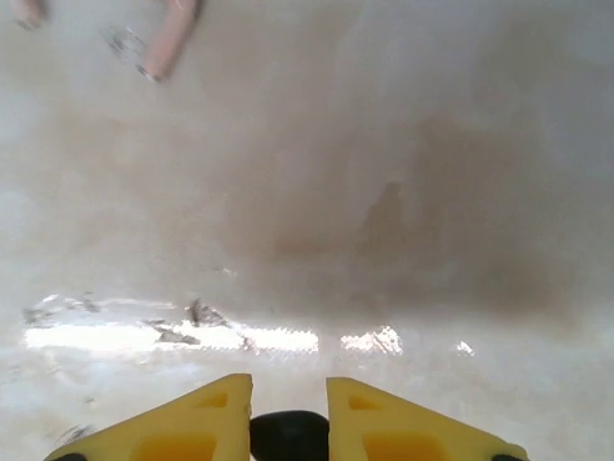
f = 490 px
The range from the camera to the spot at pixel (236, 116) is 12.0 centimetres.
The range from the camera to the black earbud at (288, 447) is 9.2 centimetres.
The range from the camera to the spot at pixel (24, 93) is 12.0 centimetres.
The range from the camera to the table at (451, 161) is 12.2 centimetres.
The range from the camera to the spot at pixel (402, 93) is 11.8 centimetres.
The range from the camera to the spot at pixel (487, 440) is 6.9 centimetres.
